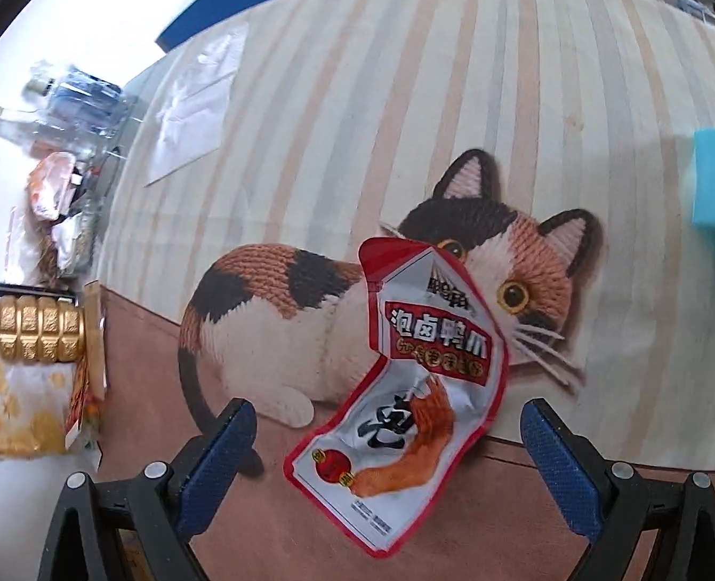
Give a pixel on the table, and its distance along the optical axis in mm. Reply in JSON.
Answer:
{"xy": [490, 77], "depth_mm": 178}

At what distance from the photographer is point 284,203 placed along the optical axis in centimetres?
22.0

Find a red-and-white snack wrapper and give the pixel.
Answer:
[416,381]

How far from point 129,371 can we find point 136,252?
0.122 meters

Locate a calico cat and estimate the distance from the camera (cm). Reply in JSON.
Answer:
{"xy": [341, 326], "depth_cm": 18.8}

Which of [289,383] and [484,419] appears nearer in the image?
[484,419]

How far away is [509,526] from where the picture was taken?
136 mm

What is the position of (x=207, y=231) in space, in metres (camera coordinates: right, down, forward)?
(-0.124, -0.049, 0.246)

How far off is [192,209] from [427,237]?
0.681 ft

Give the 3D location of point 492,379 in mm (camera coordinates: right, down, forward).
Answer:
(66, 44, 148)

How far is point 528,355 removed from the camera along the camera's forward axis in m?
0.150

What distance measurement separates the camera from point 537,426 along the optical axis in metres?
0.089

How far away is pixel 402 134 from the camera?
19.6 centimetres

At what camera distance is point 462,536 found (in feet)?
0.477

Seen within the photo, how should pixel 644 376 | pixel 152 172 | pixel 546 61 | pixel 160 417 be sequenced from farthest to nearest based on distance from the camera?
pixel 152 172 > pixel 160 417 > pixel 546 61 > pixel 644 376

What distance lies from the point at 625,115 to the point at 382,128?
0.171 meters

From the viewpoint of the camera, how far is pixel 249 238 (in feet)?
0.743

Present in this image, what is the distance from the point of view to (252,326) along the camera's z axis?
21.4 centimetres

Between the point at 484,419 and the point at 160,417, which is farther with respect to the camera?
the point at 160,417

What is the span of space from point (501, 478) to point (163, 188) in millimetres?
373
